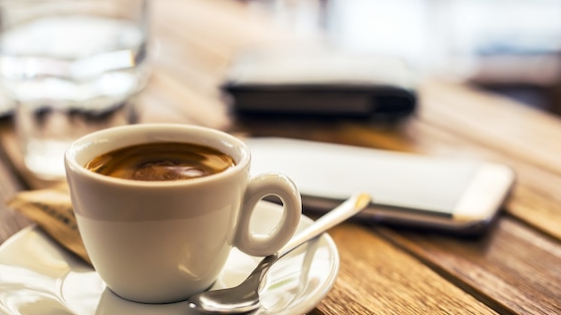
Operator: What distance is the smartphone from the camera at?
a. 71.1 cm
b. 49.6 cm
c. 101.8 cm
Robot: b
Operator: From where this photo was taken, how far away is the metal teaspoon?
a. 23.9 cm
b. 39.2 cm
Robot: b
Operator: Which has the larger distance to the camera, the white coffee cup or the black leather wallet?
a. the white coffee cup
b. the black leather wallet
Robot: b
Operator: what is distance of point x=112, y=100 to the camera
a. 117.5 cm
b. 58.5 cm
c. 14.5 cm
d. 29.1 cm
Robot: b
